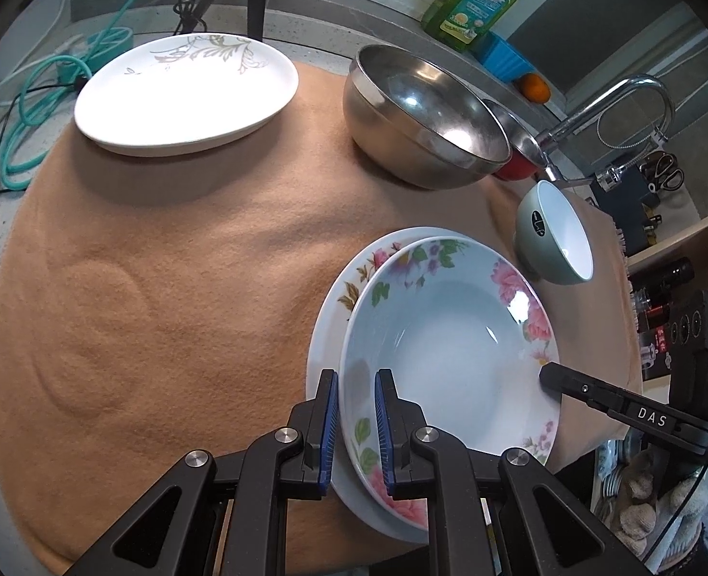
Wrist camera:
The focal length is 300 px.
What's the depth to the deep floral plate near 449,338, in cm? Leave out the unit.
18.7
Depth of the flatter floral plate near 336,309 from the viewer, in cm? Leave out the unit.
14.0
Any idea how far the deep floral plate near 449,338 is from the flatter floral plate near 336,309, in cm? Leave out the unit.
8.9
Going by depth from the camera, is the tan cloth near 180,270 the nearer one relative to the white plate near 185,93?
yes
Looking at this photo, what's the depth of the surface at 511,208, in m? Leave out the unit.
0.294
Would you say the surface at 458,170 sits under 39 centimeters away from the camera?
yes
